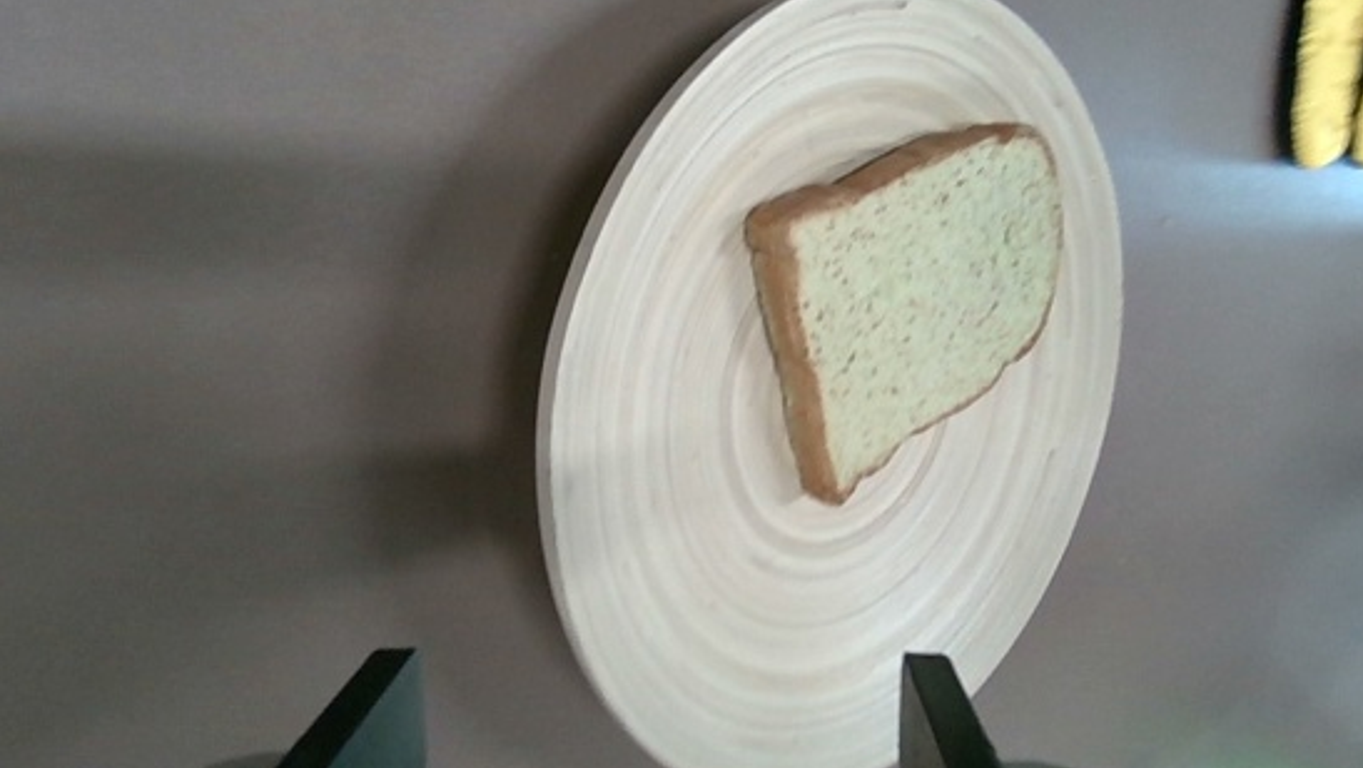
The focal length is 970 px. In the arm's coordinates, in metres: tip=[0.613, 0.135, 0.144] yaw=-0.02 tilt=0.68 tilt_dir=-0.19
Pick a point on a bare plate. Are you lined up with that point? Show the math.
Bare plate: pixel (743, 614)
Going straight down, the gripper lands at: (364, 503)
Gap right in the picture: about 0.127 m
Gap up in the picture: about -0.069 m
Picture right, in the arm's axes = (cos(yaw), sin(yaw)) = (cos(-0.02), sin(-0.02)) = (1.000, -0.020)
Picture up, in the arm's axes = (-sin(yaw), cos(yaw)) = (0.020, 1.000)
Move = gap right * picture right + gap up * picture up = 0.127 * (1.000, -0.020) + (-0.069) * (0.020, 1.000) = (0.126, -0.072) m
New position = tip + move = (0.613, 0.135) + (0.126, -0.072) = (0.739, 0.063) m
Distance to move = sqrt(0.126^2 + (-0.072)^2) = 0.145 m
Lined up (within 0.02 m)? 0.145 >= 0.02, so no
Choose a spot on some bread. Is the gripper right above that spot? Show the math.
Bread: pixel (903, 273)
Going straight down, the gripper lands at: (364, 503)
Gap right in the picture: about 0.190 m
Gap up in the picture: about 0.053 m
Picture right, in the arm's axes = (cos(yaw), sin(yaw)) = (cos(-0.02), sin(-0.02)) = (1.000, -0.020)
Picture up, in the arm's axes = (-sin(yaw), cos(yaw)) = (0.020, 1.000)
Move = gap right * picture right + gap up * picture up = 0.190 * (1.000, -0.020) + 0.053 * (0.020, 1.000) = (0.191, 0.049) m
New position = tip + move = (0.613, 0.135) + (0.191, 0.049) = (0.804, 0.184) m
Distance to move = sqrt(0.191^2 + 0.049^2) = 0.197 m
Lined up (within 0.02 m)? 0.197 >= 0.02, so no
